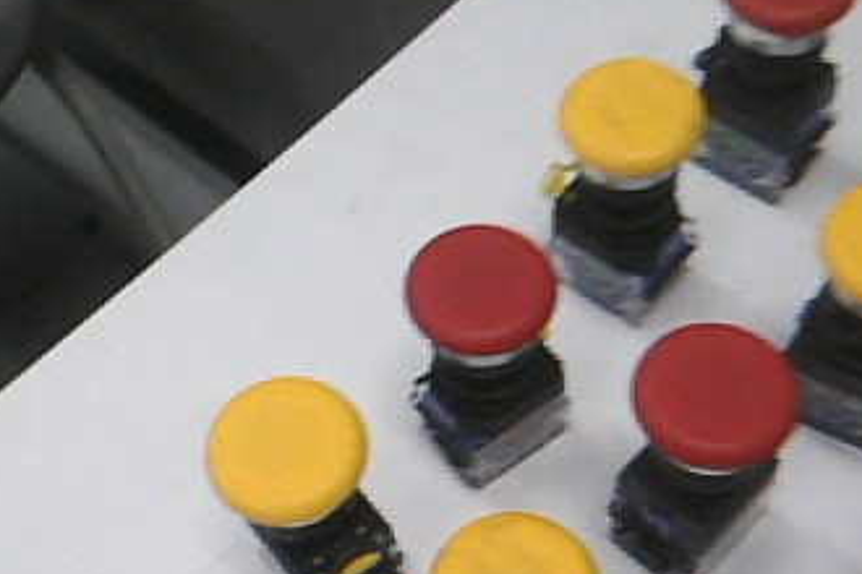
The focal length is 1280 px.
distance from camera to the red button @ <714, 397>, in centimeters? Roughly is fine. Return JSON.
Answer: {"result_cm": 29}
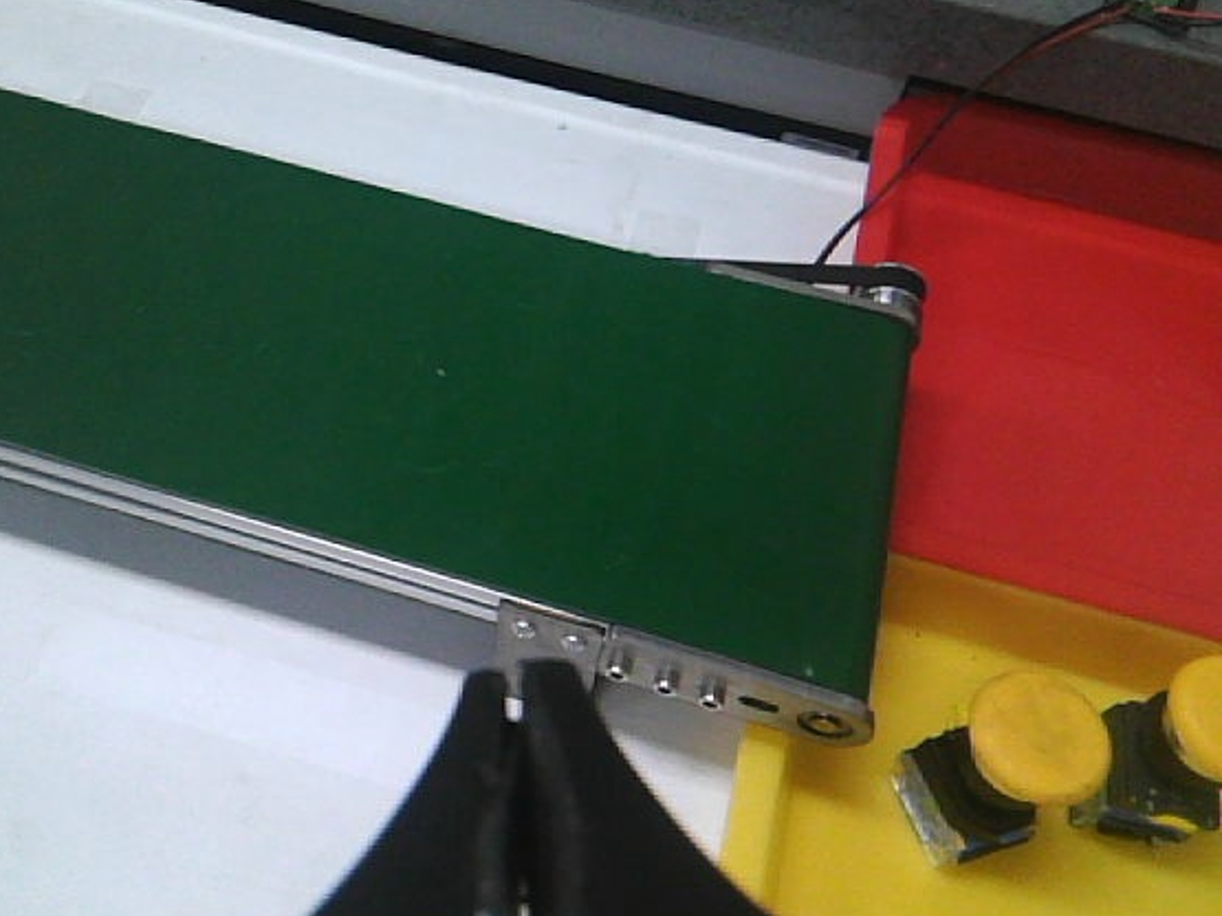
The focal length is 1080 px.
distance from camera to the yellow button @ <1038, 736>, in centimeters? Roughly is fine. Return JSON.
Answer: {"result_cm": 30}
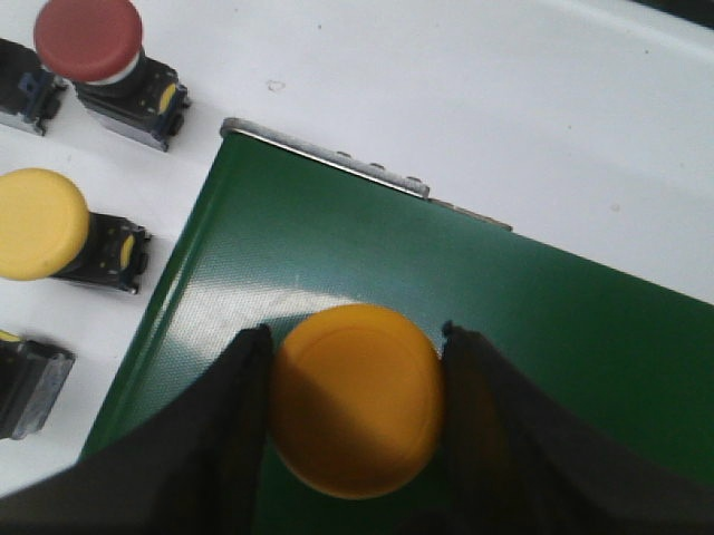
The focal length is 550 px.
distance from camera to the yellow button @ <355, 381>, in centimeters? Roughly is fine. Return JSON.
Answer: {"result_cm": 12}
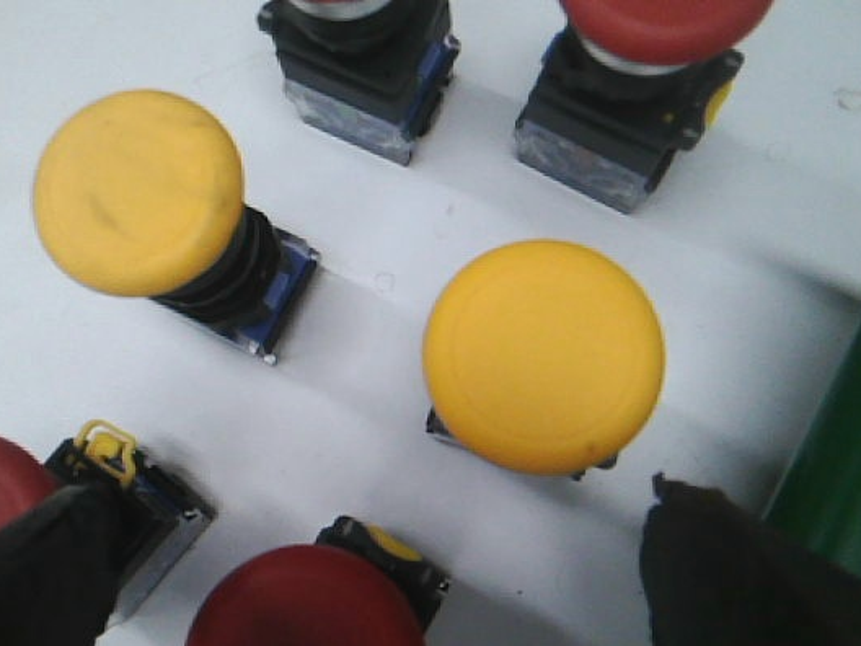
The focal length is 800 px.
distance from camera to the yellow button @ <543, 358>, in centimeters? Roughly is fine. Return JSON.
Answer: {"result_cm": 13}
